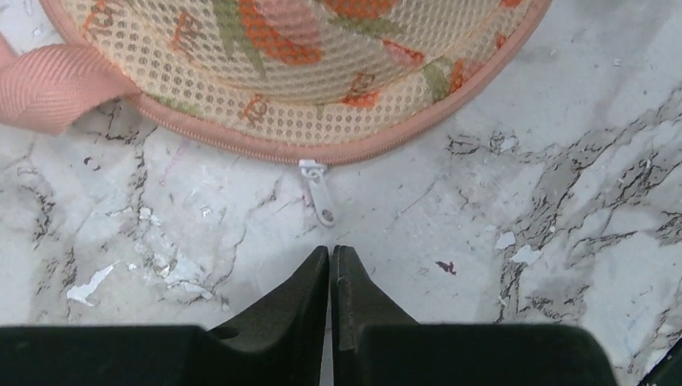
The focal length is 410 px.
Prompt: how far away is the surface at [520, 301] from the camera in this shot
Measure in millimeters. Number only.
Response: 160

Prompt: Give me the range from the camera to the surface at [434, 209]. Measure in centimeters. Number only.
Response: 15.8

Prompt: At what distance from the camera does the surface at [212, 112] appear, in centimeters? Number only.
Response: 13.8

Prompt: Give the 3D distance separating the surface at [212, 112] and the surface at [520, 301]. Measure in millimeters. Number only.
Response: 134

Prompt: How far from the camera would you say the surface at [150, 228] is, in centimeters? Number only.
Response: 14.7

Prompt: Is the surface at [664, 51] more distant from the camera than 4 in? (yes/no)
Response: yes

